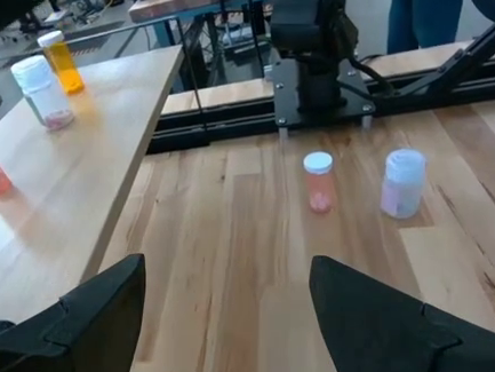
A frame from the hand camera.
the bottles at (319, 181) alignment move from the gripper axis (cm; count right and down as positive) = [+10.5, +4.3]
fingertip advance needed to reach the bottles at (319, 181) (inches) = 10.1
